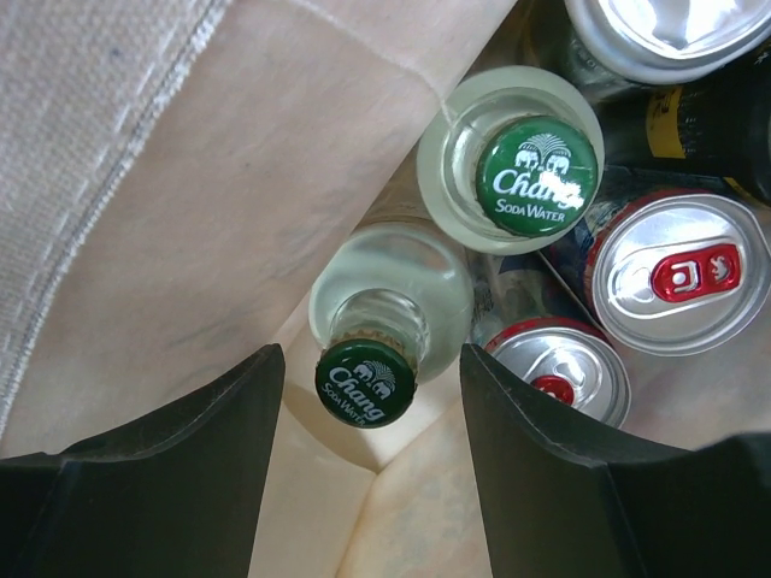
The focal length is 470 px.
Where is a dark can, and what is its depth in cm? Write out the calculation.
Pixel: (667, 261)
Endpoints: (609, 333), (718, 195)
Size in pixels = √((718 - 609)² + (333 - 195)²) = 176 px
Actual size ≈ 5.0 cm
Depth = focal length × actual size / size in pixels = 470 × 5.0 / 176 = 13.4 cm
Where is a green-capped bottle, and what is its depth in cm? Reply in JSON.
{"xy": [512, 155], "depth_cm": 10.2}
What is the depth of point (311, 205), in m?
0.100
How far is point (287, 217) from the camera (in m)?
0.099
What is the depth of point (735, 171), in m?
0.133
